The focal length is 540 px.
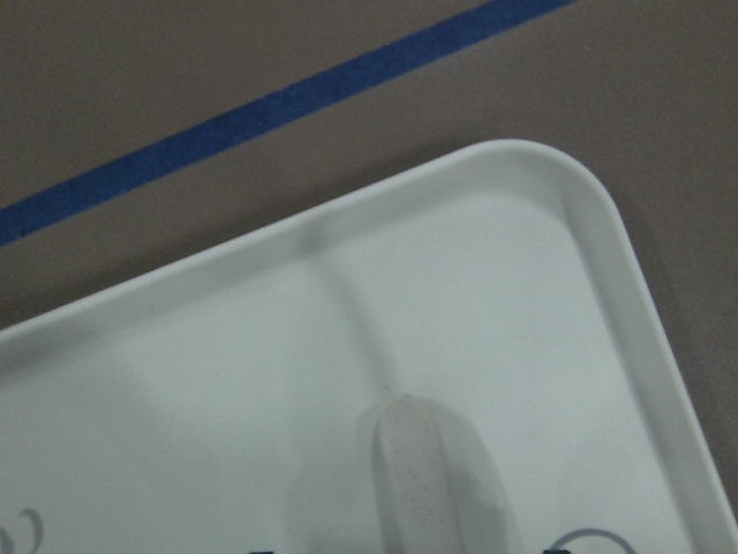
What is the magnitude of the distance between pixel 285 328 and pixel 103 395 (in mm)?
55

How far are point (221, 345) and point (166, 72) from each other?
80 millimetres

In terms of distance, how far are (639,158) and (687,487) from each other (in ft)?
0.33

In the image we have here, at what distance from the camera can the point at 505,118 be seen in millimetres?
159

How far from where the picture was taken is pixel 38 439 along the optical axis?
152 mm

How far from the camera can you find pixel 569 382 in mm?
160

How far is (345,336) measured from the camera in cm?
15.6

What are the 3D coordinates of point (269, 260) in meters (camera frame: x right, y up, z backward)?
(-0.029, 0.006, -0.153)

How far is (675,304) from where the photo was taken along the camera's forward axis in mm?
162

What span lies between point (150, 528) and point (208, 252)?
8.2 cm

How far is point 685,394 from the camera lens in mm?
151

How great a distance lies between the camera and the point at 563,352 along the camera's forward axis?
15.9 centimetres

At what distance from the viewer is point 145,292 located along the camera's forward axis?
14.8cm

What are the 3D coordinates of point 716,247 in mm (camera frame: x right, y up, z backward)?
(105, 10, -162)

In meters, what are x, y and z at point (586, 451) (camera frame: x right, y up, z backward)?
(0.065, -0.051, -0.160)

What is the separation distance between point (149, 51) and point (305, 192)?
6.0cm

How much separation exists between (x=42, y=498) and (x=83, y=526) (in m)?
0.01

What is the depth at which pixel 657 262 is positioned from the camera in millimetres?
162
